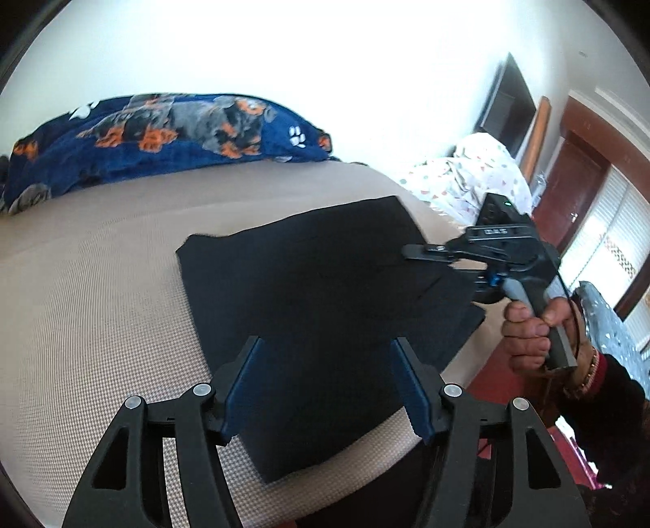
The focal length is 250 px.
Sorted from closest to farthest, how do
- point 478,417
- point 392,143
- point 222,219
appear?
point 478,417 → point 222,219 → point 392,143

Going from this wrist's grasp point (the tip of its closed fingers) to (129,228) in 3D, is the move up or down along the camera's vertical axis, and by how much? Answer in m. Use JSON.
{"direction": "up", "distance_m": 0.109}

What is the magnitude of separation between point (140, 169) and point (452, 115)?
1.241 metres

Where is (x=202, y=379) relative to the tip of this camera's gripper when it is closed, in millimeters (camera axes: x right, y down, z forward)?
(-114, 60, 73)

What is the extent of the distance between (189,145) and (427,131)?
0.974 metres

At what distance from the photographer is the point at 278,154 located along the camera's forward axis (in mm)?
549

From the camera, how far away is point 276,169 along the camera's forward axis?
547 millimetres

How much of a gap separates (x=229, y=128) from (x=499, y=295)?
54.0cm

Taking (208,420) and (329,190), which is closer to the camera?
(208,420)

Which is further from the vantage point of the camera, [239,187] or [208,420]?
[239,187]

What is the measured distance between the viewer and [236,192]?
431 mm

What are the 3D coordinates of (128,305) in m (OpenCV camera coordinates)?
(-0.220, 0.031, 0.218)

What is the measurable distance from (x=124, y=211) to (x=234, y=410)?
405mm

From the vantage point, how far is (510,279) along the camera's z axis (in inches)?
8.09

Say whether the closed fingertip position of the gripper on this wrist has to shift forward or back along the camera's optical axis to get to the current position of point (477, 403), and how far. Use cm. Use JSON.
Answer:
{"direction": "back", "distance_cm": 6.6}

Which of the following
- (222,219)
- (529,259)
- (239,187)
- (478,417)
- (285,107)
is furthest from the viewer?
(285,107)

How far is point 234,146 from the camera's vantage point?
0.460 metres

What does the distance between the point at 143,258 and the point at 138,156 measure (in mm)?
250

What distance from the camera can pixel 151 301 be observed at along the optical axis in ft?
0.769

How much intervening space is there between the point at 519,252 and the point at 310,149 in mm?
579

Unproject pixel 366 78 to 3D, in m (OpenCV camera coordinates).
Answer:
(0.133, -0.638, 0.614)

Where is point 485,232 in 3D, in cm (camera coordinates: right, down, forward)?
(14.5, -4.1, 19.2)

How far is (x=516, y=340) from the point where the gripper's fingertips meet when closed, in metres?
0.203

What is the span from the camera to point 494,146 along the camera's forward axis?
93.9 cm

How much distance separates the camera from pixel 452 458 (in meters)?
0.046

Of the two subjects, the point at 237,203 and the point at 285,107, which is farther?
the point at 285,107

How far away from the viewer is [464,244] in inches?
7.97
